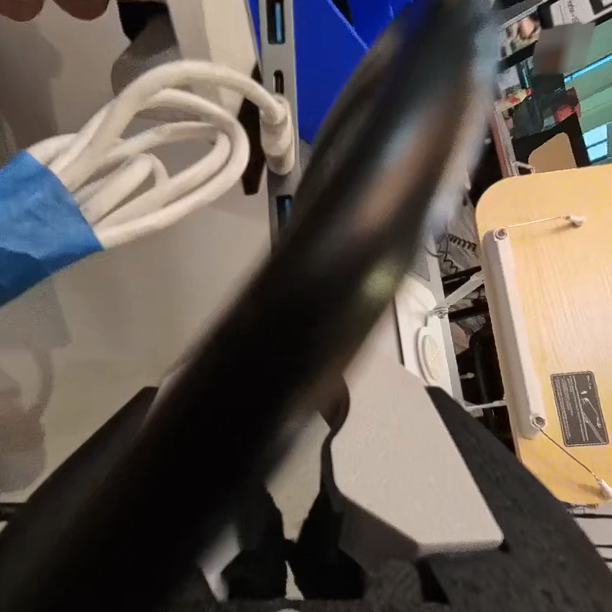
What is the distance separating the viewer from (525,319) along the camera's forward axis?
0.43 meters

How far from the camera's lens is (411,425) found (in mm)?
83

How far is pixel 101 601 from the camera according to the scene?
0.05 m

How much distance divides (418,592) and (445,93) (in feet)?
0.21

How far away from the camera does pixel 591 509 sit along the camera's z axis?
4.63 m

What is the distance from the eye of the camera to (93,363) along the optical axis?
190 millimetres

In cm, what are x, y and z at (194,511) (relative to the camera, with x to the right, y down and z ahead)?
(-1.4, 2.6, 4.9)

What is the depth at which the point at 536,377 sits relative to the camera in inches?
15.39

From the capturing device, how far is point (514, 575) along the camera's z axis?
0.06 meters

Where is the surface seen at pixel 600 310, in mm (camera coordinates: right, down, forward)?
(295, 9, 426)

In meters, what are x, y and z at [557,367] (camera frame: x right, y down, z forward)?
(0.247, 0.064, 0.412)

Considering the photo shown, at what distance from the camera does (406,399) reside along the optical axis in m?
0.09

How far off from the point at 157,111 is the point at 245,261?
0.375 feet

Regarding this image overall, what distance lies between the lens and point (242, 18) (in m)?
0.10
